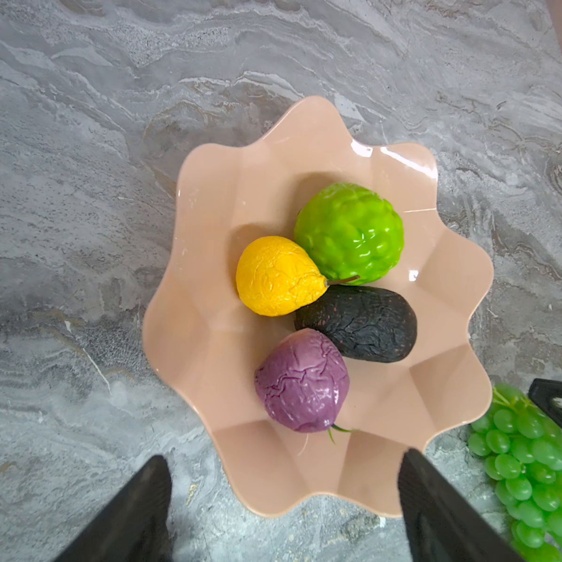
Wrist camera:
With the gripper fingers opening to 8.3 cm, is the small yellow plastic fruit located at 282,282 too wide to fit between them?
Nope.
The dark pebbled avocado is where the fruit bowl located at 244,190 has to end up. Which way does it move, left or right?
Right.
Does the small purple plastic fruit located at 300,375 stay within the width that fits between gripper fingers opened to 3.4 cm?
Nope.
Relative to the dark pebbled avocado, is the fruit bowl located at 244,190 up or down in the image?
Up.
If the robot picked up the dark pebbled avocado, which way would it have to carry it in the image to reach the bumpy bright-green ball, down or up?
Up.
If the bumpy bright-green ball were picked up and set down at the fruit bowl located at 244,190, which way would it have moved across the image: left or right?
Left.
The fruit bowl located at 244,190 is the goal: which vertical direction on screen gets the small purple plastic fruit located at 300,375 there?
Up.
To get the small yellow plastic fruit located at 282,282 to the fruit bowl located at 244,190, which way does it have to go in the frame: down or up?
Up.
